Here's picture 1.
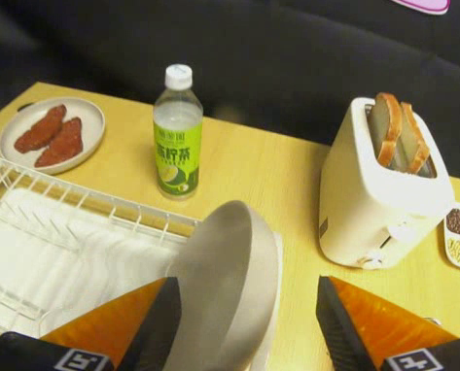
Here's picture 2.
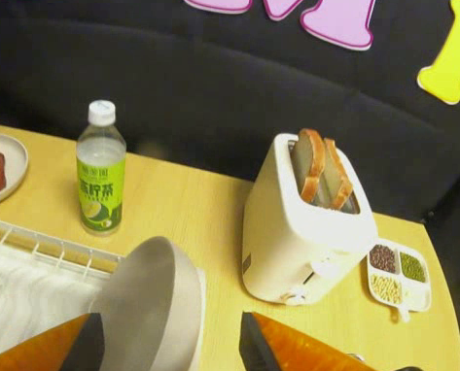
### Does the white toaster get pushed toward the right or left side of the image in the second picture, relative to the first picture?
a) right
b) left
b

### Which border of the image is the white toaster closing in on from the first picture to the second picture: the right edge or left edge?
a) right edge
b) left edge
b

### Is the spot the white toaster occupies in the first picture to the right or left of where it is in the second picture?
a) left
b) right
b

